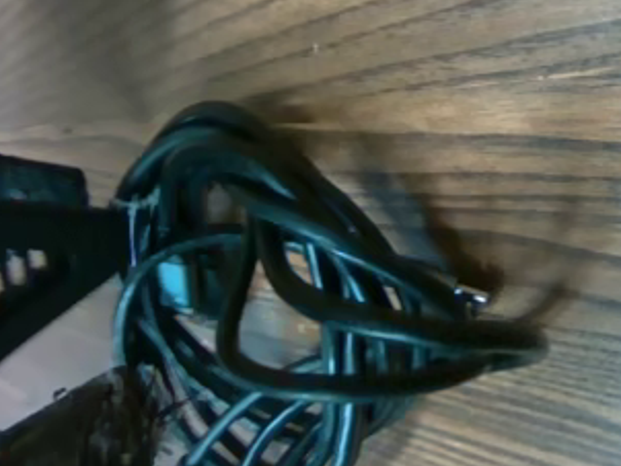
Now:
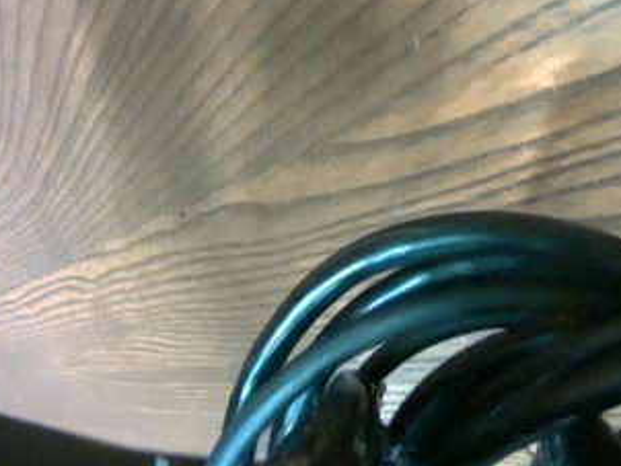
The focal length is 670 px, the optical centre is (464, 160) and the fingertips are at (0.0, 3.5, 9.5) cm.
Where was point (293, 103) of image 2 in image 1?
[192, 63]
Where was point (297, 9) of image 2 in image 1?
out of view
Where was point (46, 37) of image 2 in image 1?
out of view
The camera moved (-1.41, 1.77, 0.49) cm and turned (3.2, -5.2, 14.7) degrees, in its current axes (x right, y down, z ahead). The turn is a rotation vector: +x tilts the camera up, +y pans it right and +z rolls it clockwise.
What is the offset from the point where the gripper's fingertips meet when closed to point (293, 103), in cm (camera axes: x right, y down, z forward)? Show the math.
Match in image 1: (192, 63)
Lens distortion: small
With the camera's turn undone = (192, 63) rotated by (-3.2, 5.2, -14.7) degrees = (250, 165)
Parallax in y = 165 − 103 = 62 px
Pixels from centre = 165 − 160 = 5 px
Depth = (focal length × move down − pixels from centre × move ahead) ÷ parallax = (670 × 1.77 − 5 × 0.49) ÷ 62 = (1185.9 − 2.45) ÷ 62 = 1183.45 ÷ 62 = 19.1 cm
Right of the camera = (x − centre x) × depth ÷ focal length = (293 − 464) × 19.1 ÷ 670 = -4.9 cm
Down from the camera = (y − centre y) × depth ÷ focal length = (103 − 160) × 19.1 ÷ 670 = -1.6 cm
Offset = (right, down, depth) − fingertips = (-4.9, -1.6, 19.1) − (0.0, 3.5, 9.5) = (-4.9, -5.1, 9.6) cm
Between the fingers? no
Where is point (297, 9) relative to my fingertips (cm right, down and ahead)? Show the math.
Match in image 1: out of view, so can't triangulate
Depth by eye ≈ 17.6 cm
Right of the camera = (x − centre x) × depth ÷ focal length = (297 − 464) × 17.6 ÷ 670 = -4.4 cm
Down from the camera = (y − centre y) × depth ÷ focal length = (9 − 160) × 17.6 ÷ 670 = -4.0 cm
Offset = (right, down, depth) − fingertips = (-4.4, -4.0, 17.6) − (0.0, 3.5, 9.5) = (-4.4, -7.5, 8.1) cm
Between the fingers? no
